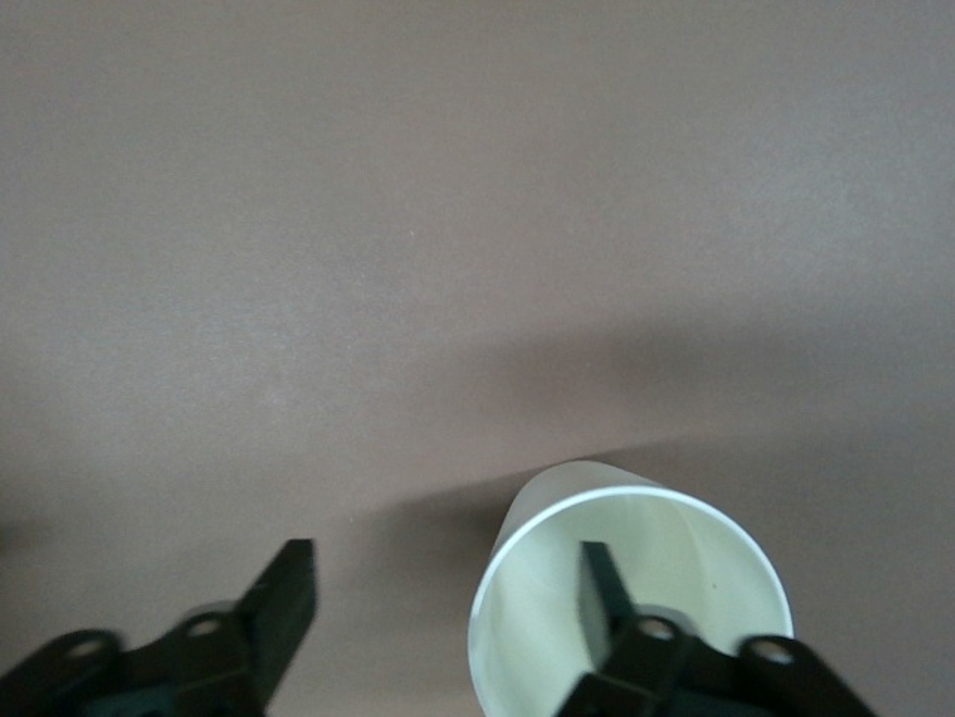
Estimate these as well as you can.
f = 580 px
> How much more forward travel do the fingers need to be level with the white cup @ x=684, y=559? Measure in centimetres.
3
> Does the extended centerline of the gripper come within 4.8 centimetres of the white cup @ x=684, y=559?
no
